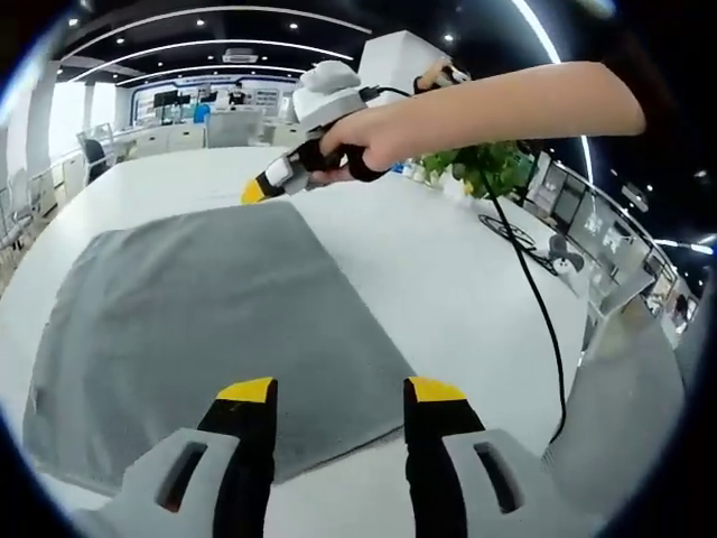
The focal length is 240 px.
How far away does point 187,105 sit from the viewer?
3.299 m

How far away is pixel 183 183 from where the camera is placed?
0.406 meters

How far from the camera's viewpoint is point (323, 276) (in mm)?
257

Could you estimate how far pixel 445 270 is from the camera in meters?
0.333

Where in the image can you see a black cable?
(542, 303)

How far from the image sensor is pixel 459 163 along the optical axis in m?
0.615

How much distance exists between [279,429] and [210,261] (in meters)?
0.193

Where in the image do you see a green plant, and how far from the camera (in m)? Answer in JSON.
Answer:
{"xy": [493, 168], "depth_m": 0.567}

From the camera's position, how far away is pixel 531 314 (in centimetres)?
29.8

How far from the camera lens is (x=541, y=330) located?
0.270 metres

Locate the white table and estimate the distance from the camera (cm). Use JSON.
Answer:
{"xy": [448, 280], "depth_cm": 31.2}

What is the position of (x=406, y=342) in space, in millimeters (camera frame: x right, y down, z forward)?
(51, 63, 209)

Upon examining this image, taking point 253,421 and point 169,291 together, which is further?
point 169,291

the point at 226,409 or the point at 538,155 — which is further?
the point at 538,155

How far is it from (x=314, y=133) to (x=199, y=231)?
7.88 inches

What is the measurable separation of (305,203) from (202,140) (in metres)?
2.228

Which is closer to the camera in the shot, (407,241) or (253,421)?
(253,421)

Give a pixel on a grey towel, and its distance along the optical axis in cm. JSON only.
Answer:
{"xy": [213, 325], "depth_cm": 17.3}

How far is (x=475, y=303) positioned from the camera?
0.284 metres

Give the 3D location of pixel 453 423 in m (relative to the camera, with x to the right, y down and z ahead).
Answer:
(0.037, 0.054, 0.067)

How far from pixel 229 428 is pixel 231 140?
2415 mm
